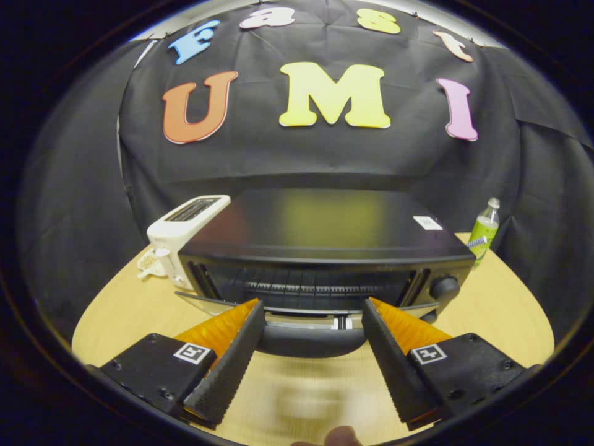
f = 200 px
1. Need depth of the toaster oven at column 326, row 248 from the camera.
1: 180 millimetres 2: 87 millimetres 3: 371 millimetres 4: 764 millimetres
1
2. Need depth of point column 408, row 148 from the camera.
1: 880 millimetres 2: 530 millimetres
2
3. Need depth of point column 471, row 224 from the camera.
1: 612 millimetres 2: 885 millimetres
1
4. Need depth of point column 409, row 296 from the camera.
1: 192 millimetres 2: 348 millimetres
1
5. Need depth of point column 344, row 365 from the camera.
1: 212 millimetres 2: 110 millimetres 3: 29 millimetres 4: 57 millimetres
1
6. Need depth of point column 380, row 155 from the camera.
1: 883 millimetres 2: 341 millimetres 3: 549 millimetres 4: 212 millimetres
3
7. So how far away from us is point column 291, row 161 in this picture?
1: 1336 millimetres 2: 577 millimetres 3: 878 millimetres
2
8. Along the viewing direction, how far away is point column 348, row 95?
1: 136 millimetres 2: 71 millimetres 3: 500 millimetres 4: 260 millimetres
3
